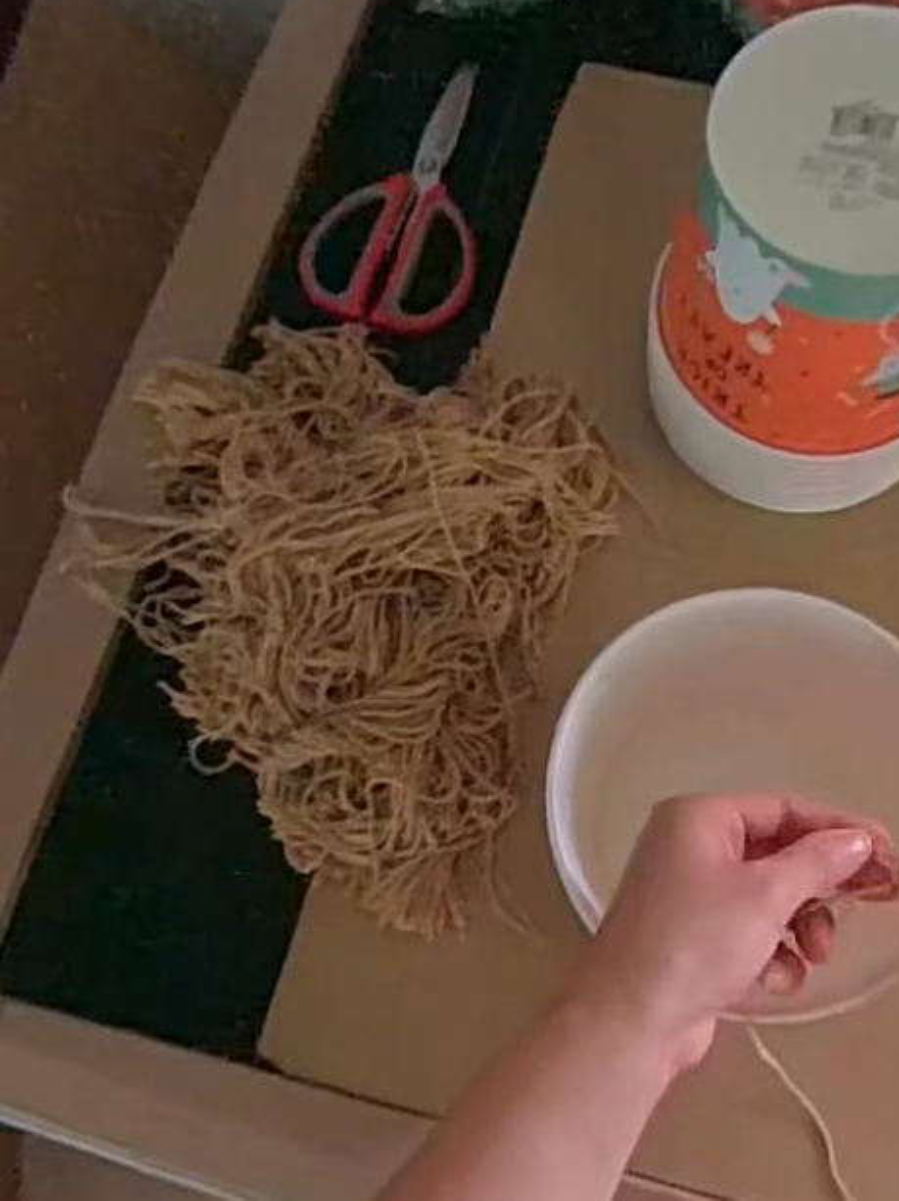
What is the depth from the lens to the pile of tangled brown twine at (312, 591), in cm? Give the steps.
Edge pixels: (480, 358), (297, 874)
Physical span parallel to the image plane ≈ 26.9 cm
Span in pixels = √((480 - 297)² + (874 - 358)²) = 547 px
Focal length ≈ 1170 px
Distance from the camera = focal length × physical span / span in pixels = 1170 × 26.9 / 547 = 57.5 cm
